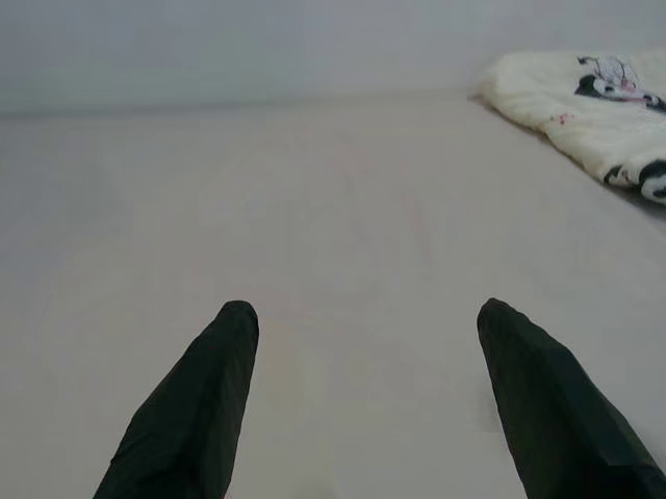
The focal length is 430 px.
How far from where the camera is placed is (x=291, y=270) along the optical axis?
477mm

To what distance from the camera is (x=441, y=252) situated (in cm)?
50.3

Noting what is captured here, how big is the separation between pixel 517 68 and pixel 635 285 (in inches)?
21.00

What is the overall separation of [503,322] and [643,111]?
794 millimetres

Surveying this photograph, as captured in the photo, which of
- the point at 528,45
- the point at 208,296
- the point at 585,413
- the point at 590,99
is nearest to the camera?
the point at 585,413

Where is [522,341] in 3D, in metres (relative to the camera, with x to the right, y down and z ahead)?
(0.038, 0.019, 0.086)

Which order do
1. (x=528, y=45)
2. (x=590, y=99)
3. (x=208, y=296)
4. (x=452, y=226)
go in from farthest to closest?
(x=528, y=45), (x=590, y=99), (x=452, y=226), (x=208, y=296)

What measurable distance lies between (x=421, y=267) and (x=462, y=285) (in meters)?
0.049

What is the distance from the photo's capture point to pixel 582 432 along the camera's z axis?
6.5 cm

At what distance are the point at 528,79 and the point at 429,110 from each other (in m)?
0.188

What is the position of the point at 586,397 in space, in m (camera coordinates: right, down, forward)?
(0.041, 0.025, 0.069)

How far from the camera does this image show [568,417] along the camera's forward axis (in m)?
0.068

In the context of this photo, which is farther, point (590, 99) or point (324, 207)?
point (590, 99)

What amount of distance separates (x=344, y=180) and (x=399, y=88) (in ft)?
1.182

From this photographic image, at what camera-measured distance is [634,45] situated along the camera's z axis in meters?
0.896

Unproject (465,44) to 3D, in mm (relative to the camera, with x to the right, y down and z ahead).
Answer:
(260, -407, 853)

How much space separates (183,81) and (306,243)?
0.525m

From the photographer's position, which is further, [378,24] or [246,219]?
[378,24]

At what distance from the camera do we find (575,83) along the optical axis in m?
0.790

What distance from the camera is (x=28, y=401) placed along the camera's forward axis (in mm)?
349

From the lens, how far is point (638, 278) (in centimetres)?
46.5

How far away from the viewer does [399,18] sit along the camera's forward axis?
0.813 meters

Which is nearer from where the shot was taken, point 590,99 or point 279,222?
point 279,222
